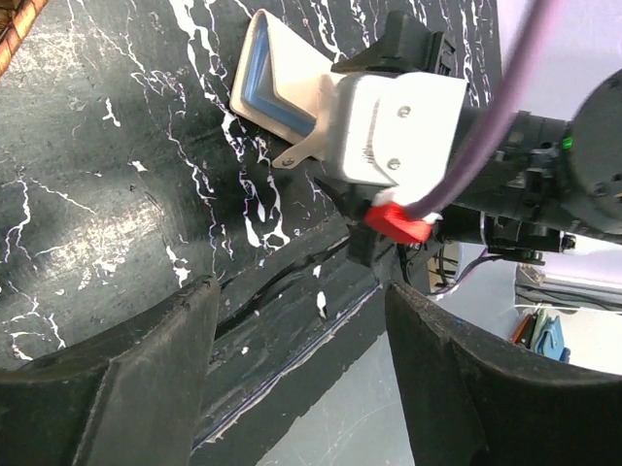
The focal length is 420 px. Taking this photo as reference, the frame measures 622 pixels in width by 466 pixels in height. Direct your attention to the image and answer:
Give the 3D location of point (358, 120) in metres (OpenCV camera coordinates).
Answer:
(0.018, -0.042, 0.158)

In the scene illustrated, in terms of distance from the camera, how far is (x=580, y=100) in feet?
2.028

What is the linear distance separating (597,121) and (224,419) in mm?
299

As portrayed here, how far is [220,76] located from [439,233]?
33.8 cm

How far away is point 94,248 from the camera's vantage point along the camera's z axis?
0.784 ft

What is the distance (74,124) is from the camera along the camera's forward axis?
0.742ft

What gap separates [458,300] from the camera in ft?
1.943

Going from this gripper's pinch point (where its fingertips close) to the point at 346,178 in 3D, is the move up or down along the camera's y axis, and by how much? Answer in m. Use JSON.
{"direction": "up", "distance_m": 0.040}

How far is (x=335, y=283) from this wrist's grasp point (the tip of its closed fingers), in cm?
25.7

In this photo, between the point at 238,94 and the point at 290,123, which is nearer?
the point at 238,94

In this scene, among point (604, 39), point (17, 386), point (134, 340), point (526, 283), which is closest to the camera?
point (17, 386)

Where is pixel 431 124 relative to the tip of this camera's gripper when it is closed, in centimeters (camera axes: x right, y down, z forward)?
(5.0, -6.0, 1.1)

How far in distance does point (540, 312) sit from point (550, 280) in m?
0.075

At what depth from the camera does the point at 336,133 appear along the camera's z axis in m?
0.166

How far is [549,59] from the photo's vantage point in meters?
0.620

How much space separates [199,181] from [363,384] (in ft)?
0.939

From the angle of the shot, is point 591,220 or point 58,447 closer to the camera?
point 58,447

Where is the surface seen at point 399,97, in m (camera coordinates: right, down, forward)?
(0.033, -0.050, 0.156)

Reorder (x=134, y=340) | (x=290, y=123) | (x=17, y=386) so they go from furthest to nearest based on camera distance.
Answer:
1. (x=290, y=123)
2. (x=134, y=340)
3. (x=17, y=386)

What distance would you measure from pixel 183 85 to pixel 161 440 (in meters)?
0.232

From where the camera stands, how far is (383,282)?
453mm

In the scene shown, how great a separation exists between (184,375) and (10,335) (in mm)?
159

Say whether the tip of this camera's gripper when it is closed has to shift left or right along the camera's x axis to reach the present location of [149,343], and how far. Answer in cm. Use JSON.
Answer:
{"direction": "left", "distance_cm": 3.0}

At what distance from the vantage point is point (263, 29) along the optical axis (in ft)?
0.990

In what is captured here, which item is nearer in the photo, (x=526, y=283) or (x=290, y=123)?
(x=290, y=123)

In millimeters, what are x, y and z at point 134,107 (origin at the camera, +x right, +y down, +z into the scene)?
(-105, -75, 249)

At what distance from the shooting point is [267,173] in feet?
1.075
